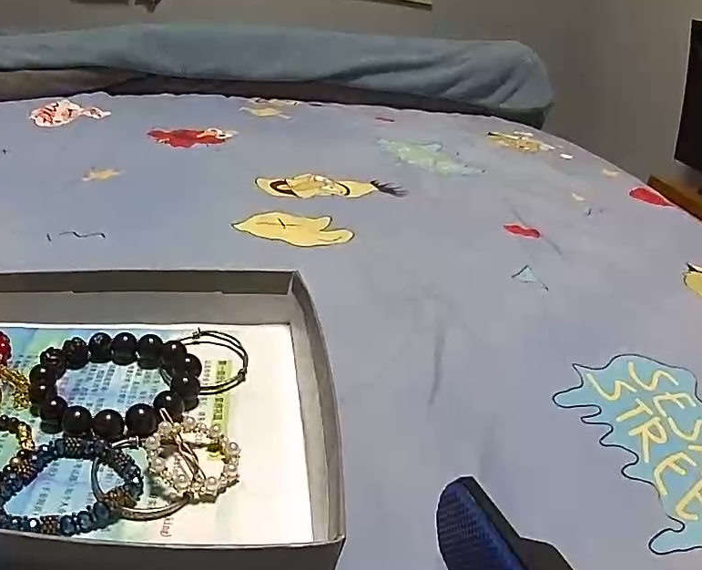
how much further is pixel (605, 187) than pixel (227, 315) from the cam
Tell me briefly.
Pixel (605, 187) is farther by 460 mm.
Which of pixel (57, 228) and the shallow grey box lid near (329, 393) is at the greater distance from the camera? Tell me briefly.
Looks like pixel (57, 228).
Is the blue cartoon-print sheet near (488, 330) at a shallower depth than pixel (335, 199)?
Yep
